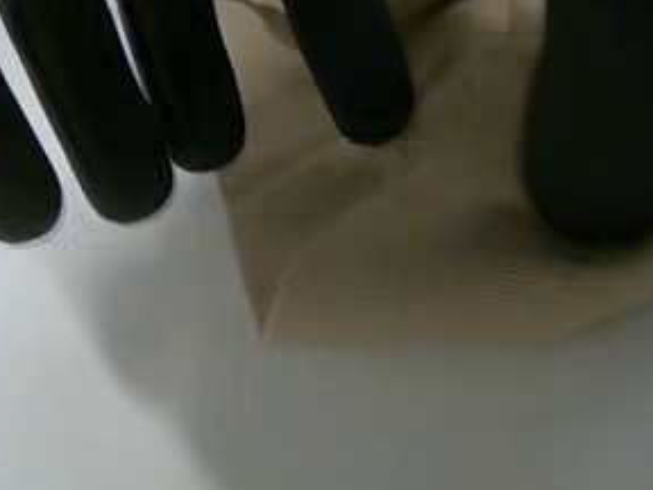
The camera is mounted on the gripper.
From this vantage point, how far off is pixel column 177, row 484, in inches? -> 5.5 inches
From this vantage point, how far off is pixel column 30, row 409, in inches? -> 6.8 inches
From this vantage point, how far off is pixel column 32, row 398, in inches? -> 6.9 inches
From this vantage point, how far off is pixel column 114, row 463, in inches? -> 6.0 inches
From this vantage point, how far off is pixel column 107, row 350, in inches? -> 6.7 inches
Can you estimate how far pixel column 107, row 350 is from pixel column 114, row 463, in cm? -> 2.6 centimeters
